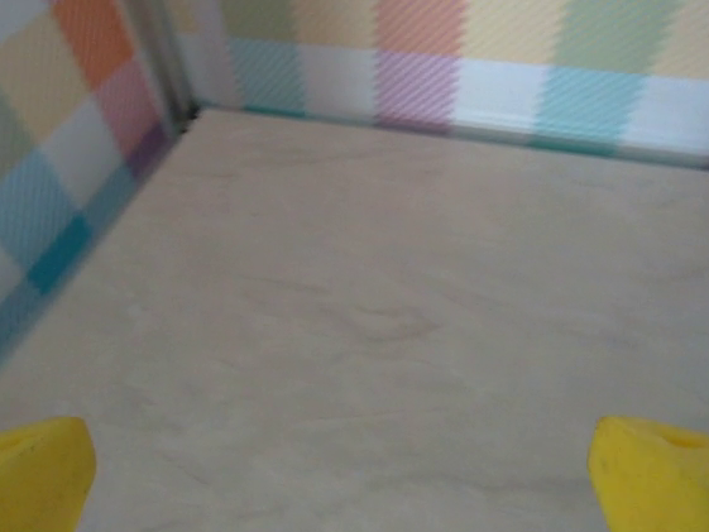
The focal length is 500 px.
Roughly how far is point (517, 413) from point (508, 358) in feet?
0.141

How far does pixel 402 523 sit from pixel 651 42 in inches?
17.75

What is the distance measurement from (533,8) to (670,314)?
0.290 meters

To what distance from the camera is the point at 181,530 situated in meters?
0.307

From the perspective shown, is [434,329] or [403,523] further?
[434,329]

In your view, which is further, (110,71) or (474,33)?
(110,71)

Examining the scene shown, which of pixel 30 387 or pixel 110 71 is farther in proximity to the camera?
pixel 110 71

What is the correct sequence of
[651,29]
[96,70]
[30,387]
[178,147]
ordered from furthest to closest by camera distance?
1. [178,147]
2. [96,70]
3. [651,29]
4. [30,387]

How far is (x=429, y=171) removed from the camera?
20.07 inches

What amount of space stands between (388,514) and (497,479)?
7.3 centimetres

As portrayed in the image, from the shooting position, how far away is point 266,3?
50.9 centimetres

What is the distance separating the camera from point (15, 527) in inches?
2.81

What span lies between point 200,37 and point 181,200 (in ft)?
0.682

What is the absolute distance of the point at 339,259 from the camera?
441 mm

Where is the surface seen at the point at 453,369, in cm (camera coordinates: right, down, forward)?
(7.2, 7.6, 37.0)

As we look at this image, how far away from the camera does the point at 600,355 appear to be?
0.373 meters

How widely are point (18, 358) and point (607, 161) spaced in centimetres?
57.1

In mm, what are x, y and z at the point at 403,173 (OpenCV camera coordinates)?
(50, -94, 508)

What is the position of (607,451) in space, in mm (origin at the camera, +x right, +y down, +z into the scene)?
(45, 33, 90)

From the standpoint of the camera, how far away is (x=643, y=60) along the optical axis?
18.02 inches

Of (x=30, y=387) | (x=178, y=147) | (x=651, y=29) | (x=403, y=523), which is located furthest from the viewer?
(x=178, y=147)

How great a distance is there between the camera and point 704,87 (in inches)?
18.22

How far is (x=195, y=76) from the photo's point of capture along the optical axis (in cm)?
60.2
